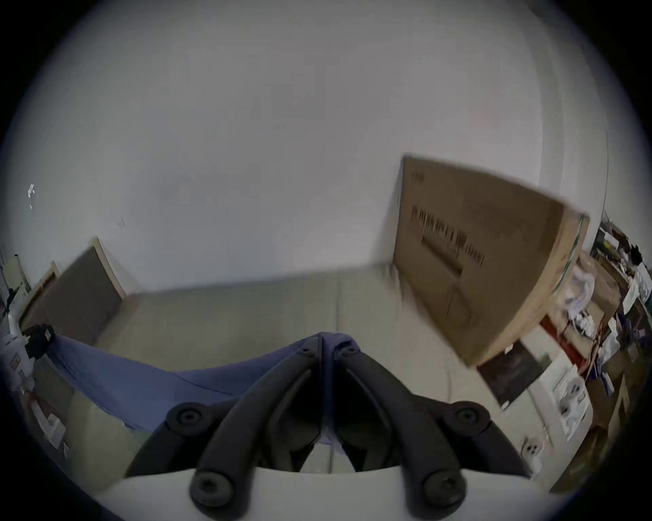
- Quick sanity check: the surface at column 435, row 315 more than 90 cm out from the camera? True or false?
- False
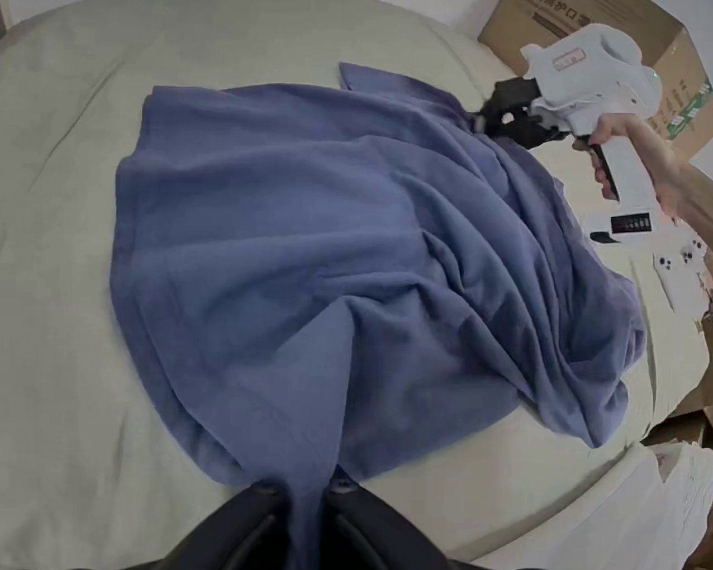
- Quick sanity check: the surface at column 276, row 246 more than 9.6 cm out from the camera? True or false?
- True
